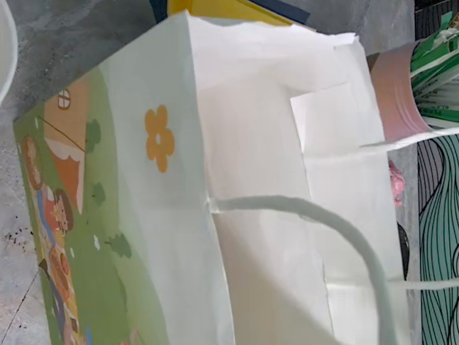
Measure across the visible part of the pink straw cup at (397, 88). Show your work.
Physical span ≈ 10.2 cm
Edge pixels: (392, 49), (405, 137)
Span in pixels = √((405 - 392)² + (137 - 49)²) = 89 px
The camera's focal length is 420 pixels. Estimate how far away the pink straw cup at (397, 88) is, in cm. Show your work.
Depth = focal length × physical span / span in pixels = 420 × 10.2 / 89 = 48.1 cm
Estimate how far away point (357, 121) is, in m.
0.237
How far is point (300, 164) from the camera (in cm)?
26.0
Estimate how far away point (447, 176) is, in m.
0.814
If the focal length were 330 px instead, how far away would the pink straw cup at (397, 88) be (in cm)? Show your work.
Depth = focal length × physical span / span in pixels = 330 × 10.2 / 89 = 37.8 cm
